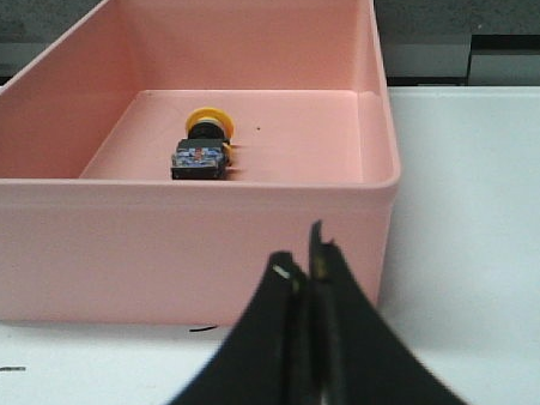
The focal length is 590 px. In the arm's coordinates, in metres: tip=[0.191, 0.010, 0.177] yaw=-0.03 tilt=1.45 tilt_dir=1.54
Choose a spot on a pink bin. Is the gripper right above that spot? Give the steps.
Pink bin: pixel (61, 221)
Where the gripper would land: below the image
Offset right in the image ≈ -0.121 m
Offset up in the image ≈ 0.146 m
Image right, in the arm's axes = (cos(yaw), sin(yaw)) = (cos(-0.03), sin(-0.03)) = (1.000, -0.030)
Image up, in the arm's axes = (-sin(yaw), cos(yaw)) = (0.030, 1.000)
Move = offset right * image right + offset up * image up = -0.121 * (1.000, -0.030) + 0.146 * (0.030, 1.000) = (-0.117, 0.150) m
Target = tip + move = (0.191, 0.010) + (-0.117, 0.150) = (0.074, 0.160) m
Distance to move = sqrt((-0.117)^2 + 0.150^2) = 0.190 m
Lined up (within 0.02 m)? 0.190 >= 0.02, so no
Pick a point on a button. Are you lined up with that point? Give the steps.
Button: pixel (201, 146)
Where the gripper would land: below the image
Offset right in the image ≈ -0.080 m
Offset up in the image ≈ 0.292 m
Image right, in the arm's axes = (cos(yaw), sin(yaw)) = (cos(-0.03), sin(-0.03)) = (1.000, -0.030)
Image up, in the arm's axes = (-sin(yaw), cos(yaw)) = (0.030, 1.000)
Move = offset right * image right + offset up * image up = -0.080 * (1.000, -0.030) + 0.292 * (0.030, 1.000) = (-0.071, 0.294) m
Target = tip + move = (0.191, 0.010) + (-0.071, 0.294) = (0.120, 0.304) m
Distance to move = sqrt((-0.071)^2 + 0.294^2) = 0.302 m
Lined up (within 0.02 m)? 0.302 >= 0.02, so no
